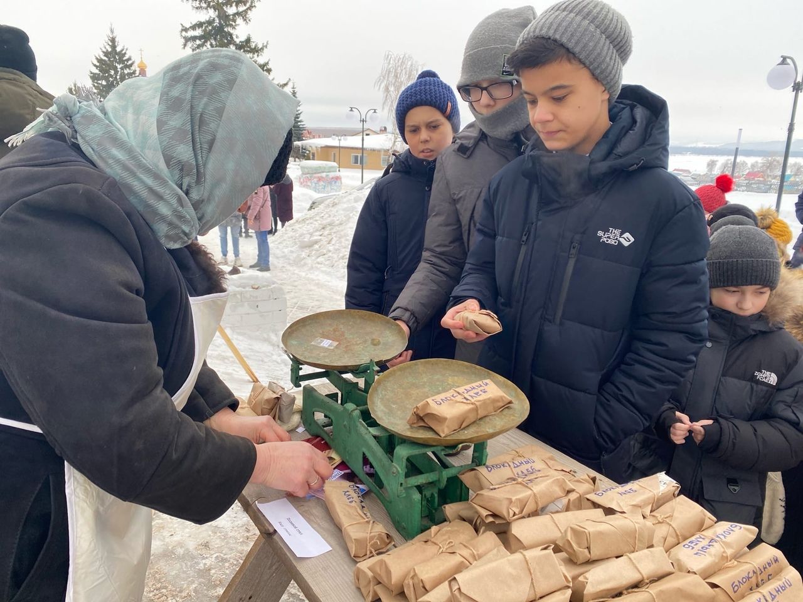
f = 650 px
1. For this image, is the boy wearing eyeglasses at (469,168) less than 3 m away from the camera?
Yep
2. The boy wearing eyeglasses at (469,168) is how far from the navy blue knit hat at (428,98) in m? Number only.
0.3
3. Check which of the gray winter hat at (493,45) and the bread wrapped in brown paper at (519,469) is farther from the camera.
gray winter hat
4. Which is the far one, the round brass scale pan at (435,382) or the navy blue knit hat at (428,98)?
navy blue knit hat
5. Range to the brass balance scale in m? Number only.
1.0
6. Which has the larger depth value, the point at (601,278) or the point at (431,106)?
point at (431,106)
7. The point at (757,266) is it farther from camera than the point at (367,291)?
Nope
